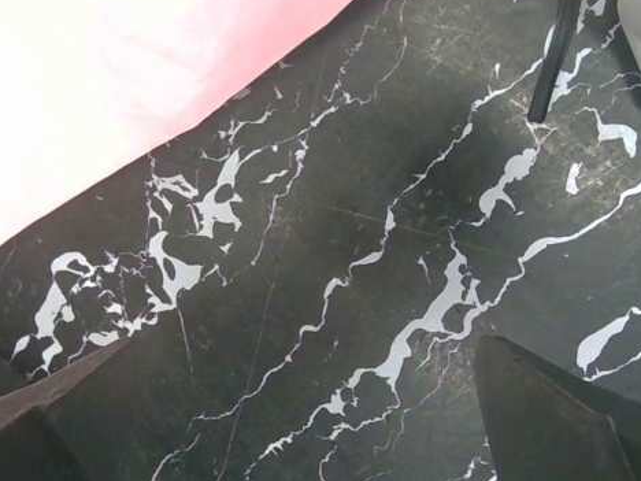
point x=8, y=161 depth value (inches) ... 9.7
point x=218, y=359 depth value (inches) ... 10.4
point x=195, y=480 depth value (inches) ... 11.1
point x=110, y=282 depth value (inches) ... 10.5
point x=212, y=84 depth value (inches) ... 8.7
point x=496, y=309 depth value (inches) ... 9.2
